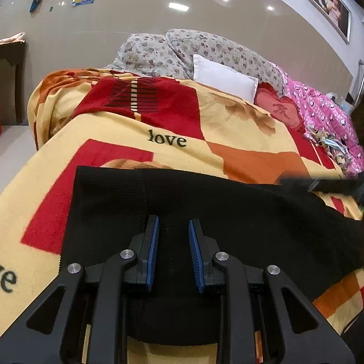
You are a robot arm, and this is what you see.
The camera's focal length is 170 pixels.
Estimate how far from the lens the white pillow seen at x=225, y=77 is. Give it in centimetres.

76.7

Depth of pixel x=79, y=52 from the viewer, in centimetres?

83.2

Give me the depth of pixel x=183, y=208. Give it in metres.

0.133

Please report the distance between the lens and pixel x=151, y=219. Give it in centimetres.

11.3

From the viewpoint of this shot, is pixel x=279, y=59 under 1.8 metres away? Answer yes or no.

Yes.

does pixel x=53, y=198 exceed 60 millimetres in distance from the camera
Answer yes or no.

Yes.

